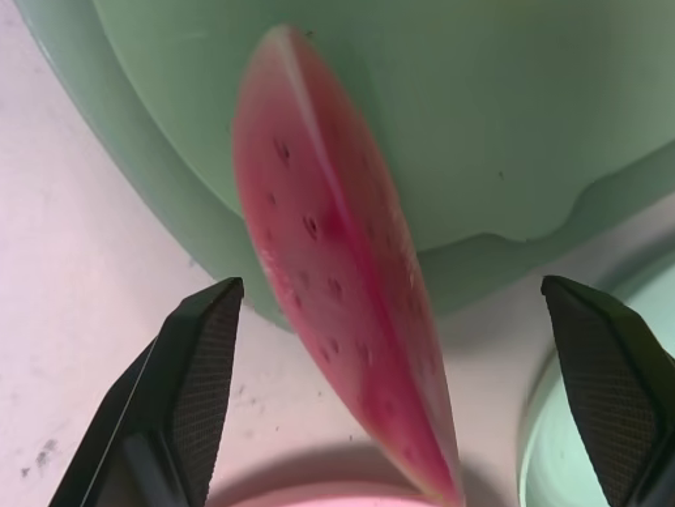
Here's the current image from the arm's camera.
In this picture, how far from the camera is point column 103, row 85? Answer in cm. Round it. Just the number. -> 16
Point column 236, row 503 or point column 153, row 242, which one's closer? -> point column 153, row 242
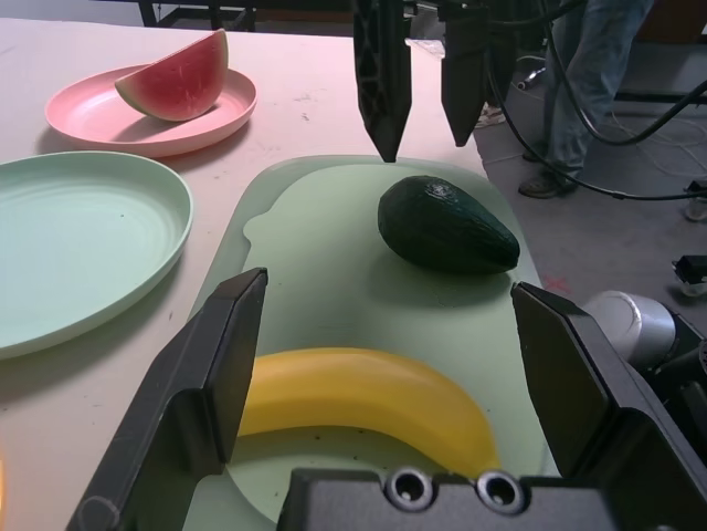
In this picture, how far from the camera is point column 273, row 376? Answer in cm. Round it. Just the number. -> 20
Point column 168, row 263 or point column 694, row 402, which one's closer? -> point column 168, row 263
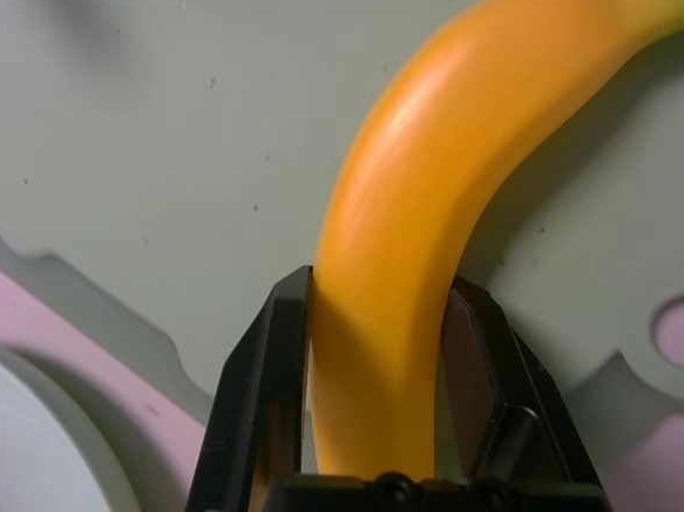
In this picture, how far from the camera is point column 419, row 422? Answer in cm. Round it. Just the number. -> 11
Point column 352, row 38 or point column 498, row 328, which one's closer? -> point column 498, row 328
